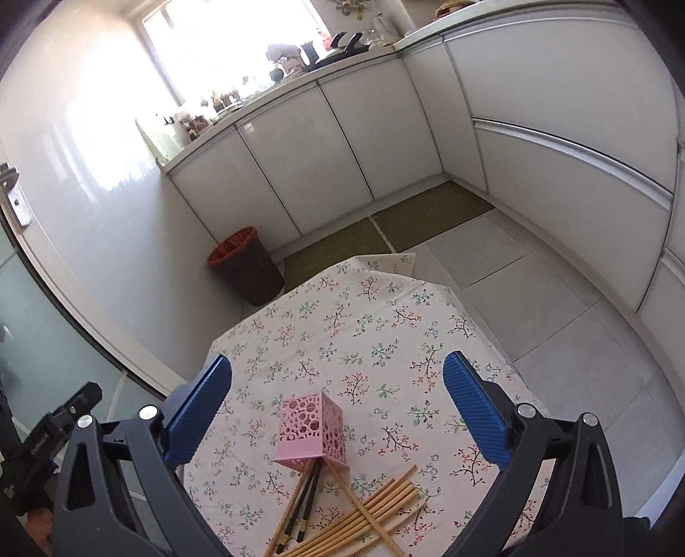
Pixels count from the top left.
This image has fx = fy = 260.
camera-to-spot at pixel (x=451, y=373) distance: 103 mm
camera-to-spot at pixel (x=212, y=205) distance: 1134 mm
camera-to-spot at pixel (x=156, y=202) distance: 866 mm
